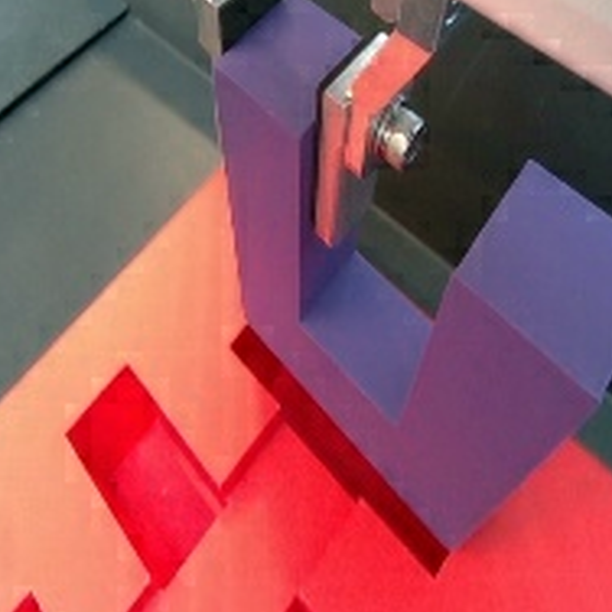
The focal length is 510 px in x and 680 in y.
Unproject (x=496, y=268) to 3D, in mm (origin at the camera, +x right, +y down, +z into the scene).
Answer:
(38, -6, 106)

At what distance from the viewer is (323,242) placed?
0.533 ft

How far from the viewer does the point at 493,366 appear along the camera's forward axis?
0.113m

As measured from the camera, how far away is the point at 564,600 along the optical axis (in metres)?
0.174

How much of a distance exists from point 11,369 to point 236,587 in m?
0.179

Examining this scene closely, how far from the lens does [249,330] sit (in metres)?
0.228

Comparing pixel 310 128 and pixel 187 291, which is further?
pixel 187 291

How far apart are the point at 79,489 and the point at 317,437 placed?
0.103 meters

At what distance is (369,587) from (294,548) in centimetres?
3.0

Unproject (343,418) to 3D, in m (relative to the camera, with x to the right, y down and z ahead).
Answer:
(0.014, 0.031, 0.194)

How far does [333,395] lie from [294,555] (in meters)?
0.047

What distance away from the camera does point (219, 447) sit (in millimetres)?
201

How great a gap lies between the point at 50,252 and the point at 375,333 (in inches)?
9.32

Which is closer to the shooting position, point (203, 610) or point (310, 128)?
point (310, 128)

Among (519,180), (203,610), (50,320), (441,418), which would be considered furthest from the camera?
(50,320)

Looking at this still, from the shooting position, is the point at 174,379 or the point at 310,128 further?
the point at 174,379

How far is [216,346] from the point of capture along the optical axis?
220mm

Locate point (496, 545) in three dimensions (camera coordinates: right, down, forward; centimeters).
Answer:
(6.5, 6.1, 18.2)

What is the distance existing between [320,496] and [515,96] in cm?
16.0

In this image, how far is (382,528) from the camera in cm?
18.5

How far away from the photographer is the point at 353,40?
0.424 feet

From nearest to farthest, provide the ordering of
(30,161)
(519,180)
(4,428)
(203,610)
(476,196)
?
(519,180) < (203,610) < (4,428) < (476,196) < (30,161)

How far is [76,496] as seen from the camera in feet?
0.641
